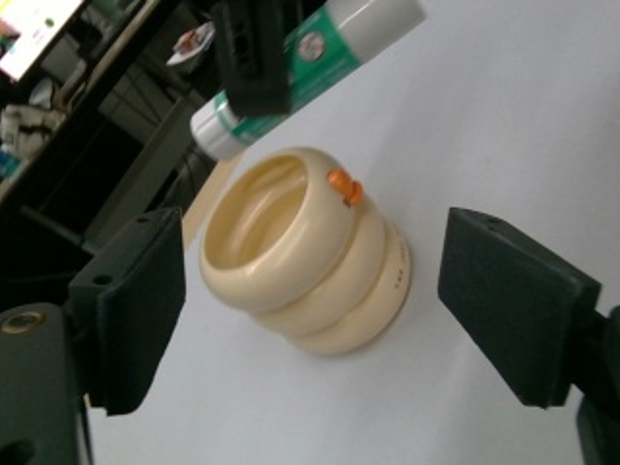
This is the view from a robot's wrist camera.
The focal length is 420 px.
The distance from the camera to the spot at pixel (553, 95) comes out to 11.1in.
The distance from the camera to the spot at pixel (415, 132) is 13.5in.
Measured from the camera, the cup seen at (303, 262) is 8.1in away.
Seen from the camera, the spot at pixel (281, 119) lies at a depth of 6.5in.
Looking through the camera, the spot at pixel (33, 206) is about 59.7in away.
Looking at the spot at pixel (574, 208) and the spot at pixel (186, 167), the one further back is the spot at pixel (186, 167).
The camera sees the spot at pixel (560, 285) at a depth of 2.9in.
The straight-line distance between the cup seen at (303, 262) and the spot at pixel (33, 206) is 65.9in.
